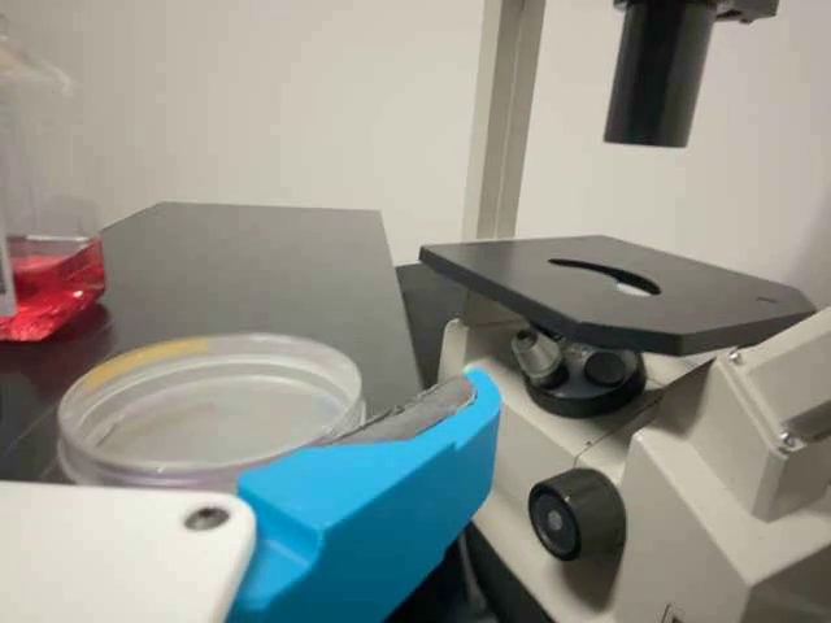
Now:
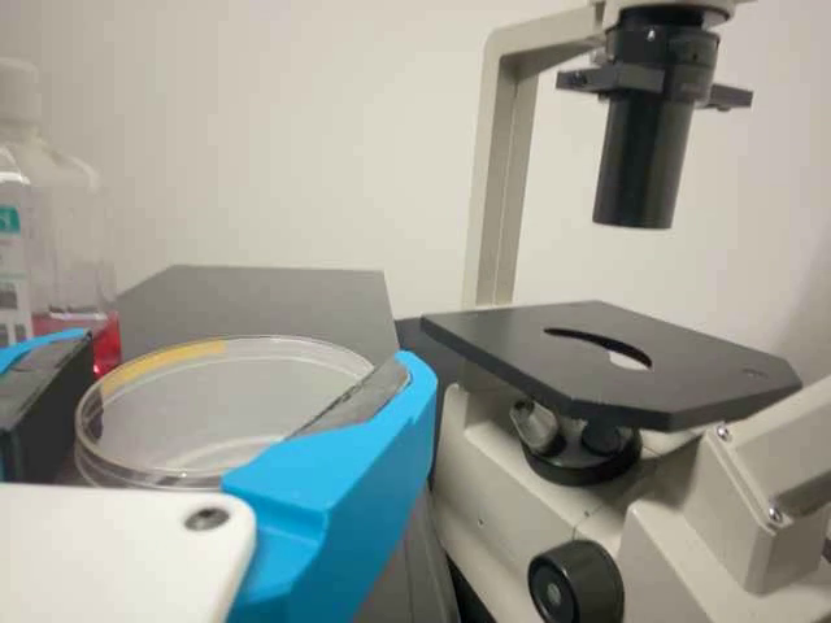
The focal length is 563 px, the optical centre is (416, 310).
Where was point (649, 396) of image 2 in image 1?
[660, 320]
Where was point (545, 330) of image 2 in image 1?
[550, 260]
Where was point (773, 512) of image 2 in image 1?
[785, 436]
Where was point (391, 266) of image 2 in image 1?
[388, 207]
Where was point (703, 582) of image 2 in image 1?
[708, 506]
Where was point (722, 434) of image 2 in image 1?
[734, 358]
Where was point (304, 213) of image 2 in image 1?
[297, 154]
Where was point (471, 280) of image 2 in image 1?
[472, 216]
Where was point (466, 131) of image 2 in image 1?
[466, 67]
